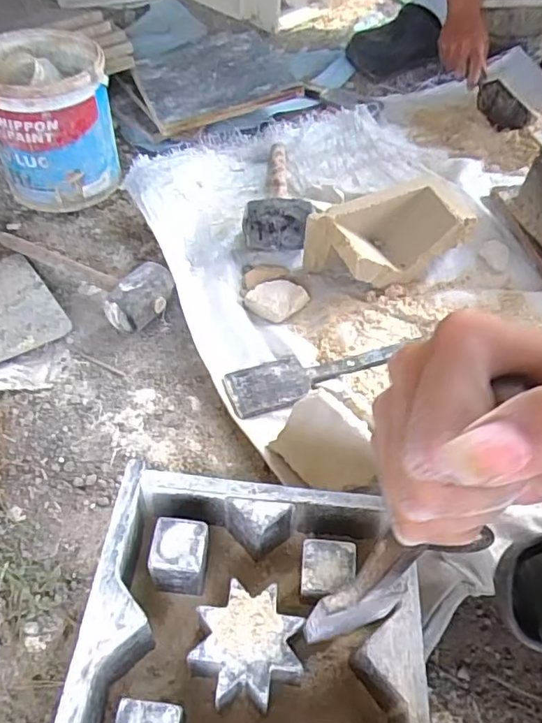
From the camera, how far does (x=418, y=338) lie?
728mm

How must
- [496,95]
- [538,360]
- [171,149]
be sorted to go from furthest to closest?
[496,95]
[171,149]
[538,360]

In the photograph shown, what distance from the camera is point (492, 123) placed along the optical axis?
1087mm

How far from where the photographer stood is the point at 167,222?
0.793 meters

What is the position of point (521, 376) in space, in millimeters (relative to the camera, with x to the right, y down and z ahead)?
(82, 5, 186)

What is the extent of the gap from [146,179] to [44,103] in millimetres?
169

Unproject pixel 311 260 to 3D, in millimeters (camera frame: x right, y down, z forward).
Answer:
(56, -142, 798)

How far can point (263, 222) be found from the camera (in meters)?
0.773

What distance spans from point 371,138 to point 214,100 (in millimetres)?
288

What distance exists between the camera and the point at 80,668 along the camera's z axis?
13.35 inches

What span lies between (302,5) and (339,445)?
1164 millimetres

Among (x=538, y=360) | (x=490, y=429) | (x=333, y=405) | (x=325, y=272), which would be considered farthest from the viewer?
(x=325, y=272)

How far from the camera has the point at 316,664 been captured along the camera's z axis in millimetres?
396

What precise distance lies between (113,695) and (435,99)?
1172 mm

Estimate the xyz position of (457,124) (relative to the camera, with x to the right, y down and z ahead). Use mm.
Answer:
(358, -454, 1100)

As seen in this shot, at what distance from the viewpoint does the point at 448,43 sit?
1124mm

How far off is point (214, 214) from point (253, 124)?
0.847 ft

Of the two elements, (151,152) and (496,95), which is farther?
(496,95)

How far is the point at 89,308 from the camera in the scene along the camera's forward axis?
73.1 cm

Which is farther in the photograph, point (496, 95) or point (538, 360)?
point (496, 95)

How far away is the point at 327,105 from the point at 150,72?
335mm

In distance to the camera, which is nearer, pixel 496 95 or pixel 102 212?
pixel 102 212

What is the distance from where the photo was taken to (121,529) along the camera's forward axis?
400 mm
